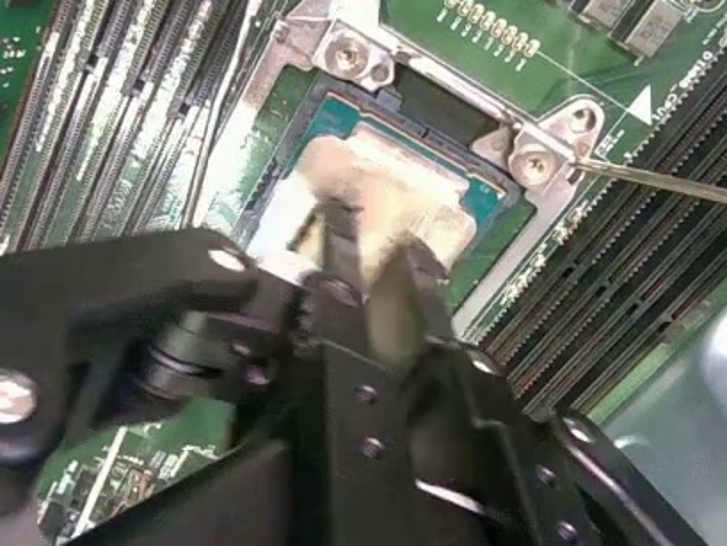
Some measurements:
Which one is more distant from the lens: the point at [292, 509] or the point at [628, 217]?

point at [628, 217]

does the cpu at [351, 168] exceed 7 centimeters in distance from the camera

yes

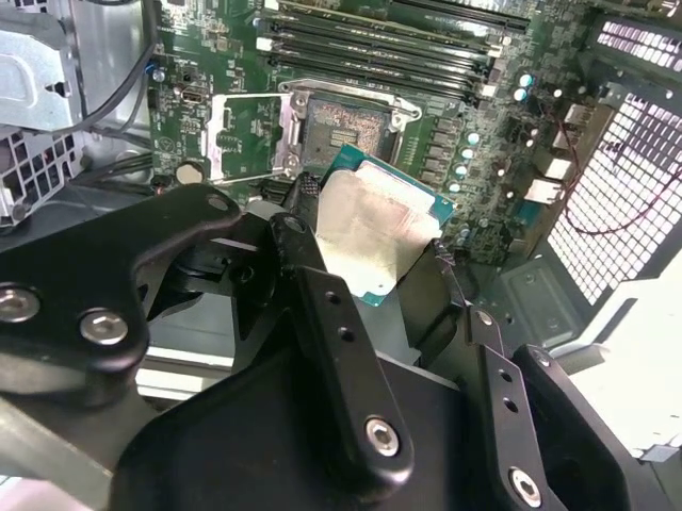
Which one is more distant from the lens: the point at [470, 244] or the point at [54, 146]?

point at [470, 244]

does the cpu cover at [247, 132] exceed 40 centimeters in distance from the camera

no

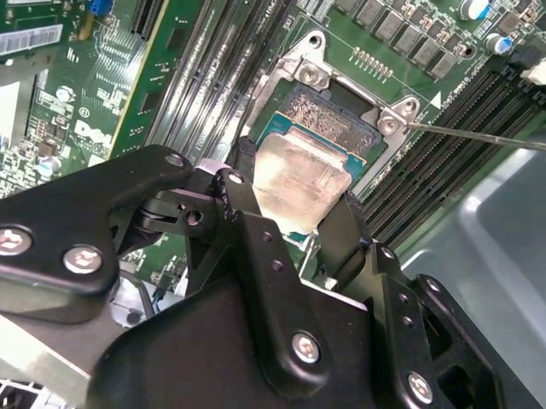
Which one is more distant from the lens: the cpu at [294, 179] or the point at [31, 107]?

point at [31, 107]

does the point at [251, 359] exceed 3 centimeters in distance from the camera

yes

